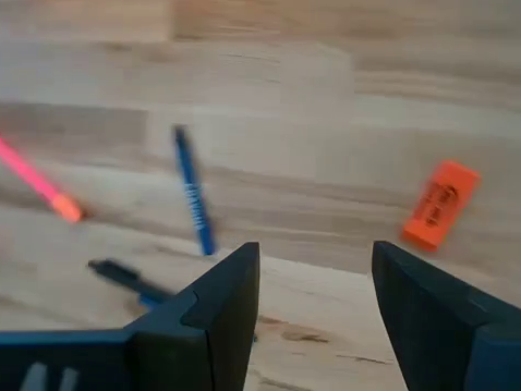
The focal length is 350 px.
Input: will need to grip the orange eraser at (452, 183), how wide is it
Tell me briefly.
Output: Just about 2.0 cm.
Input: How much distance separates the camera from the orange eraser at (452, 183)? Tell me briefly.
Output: Close to 18.5 cm.
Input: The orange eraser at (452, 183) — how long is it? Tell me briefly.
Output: Roughly 4.7 cm at its longest.
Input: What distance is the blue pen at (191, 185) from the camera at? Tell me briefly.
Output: Looks like 23.5 cm.
